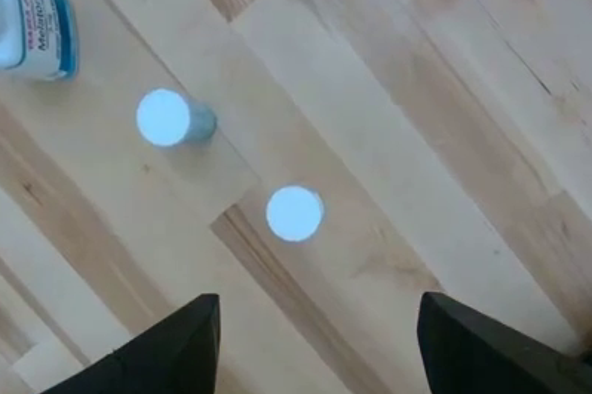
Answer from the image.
### Measured side to side, is the pale round cap @ [296, 206] larger than 5 centimetres? (Y/N)
N

